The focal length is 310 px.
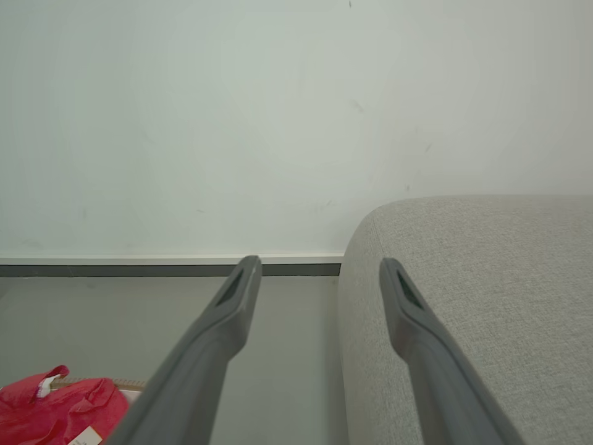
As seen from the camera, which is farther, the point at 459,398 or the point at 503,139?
the point at 503,139

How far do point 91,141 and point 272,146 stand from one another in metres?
0.38

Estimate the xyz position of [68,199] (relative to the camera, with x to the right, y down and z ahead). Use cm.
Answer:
(-53.1, -5.2, 73.8)

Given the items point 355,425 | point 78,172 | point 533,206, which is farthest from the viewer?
point 78,172

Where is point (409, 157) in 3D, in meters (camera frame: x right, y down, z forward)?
(0.240, -0.139, 0.639)

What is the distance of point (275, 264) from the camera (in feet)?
2.60

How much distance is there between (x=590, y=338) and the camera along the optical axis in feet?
0.61

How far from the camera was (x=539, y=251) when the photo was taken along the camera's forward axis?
0.897 ft

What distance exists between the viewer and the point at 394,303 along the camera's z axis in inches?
3.31

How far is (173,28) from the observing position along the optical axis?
0.56 metres

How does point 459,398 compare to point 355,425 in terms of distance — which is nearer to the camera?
point 459,398

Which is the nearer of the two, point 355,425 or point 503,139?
point 355,425

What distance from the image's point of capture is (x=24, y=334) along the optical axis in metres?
0.68

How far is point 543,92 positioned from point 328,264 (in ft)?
1.93

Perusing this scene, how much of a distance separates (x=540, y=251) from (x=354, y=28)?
0.47 m

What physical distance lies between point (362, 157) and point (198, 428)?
2.080ft

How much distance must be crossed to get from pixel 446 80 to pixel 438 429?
0.65 m

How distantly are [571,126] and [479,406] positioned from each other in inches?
31.00

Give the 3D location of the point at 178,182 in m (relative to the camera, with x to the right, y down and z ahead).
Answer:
(-0.261, -0.089, 0.699)

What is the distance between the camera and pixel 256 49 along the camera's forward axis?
56.6 cm

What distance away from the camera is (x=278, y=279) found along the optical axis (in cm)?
80.8

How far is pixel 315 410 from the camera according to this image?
1.634 feet

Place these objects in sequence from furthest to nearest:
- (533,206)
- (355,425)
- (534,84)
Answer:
(534,84) → (533,206) → (355,425)
